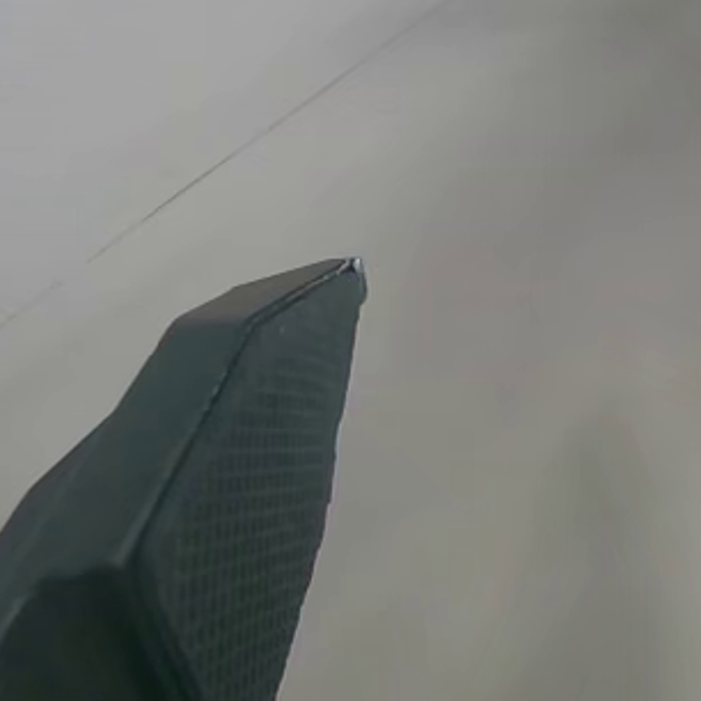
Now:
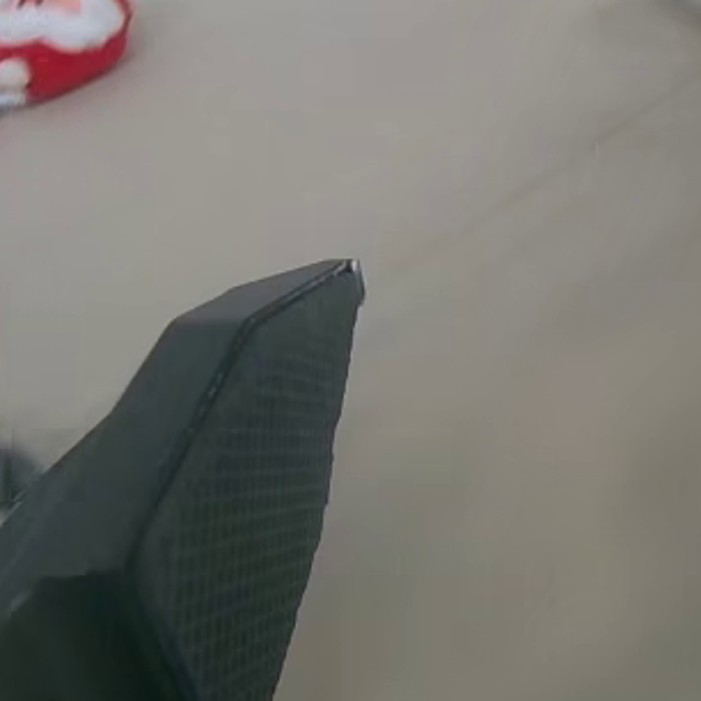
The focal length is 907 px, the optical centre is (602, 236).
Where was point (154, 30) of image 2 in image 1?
out of view
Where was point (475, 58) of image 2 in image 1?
[58, 86]
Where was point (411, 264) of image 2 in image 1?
out of view
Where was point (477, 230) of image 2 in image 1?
[41, 309]
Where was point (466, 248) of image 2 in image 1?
[22, 335]
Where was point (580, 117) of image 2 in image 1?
[187, 152]
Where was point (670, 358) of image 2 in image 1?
hidden
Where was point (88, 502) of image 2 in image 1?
on the gripper
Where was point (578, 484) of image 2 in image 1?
hidden
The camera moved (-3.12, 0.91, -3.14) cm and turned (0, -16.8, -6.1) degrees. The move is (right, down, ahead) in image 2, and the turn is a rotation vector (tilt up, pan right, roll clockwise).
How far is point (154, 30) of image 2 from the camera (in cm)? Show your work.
Same point in image 1: out of view, so can't triangulate
Depth by eye: about 45.2 cm
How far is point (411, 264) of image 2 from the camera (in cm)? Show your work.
Same point in image 1: out of view, so can't triangulate
Depth by eye: about 27.2 cm
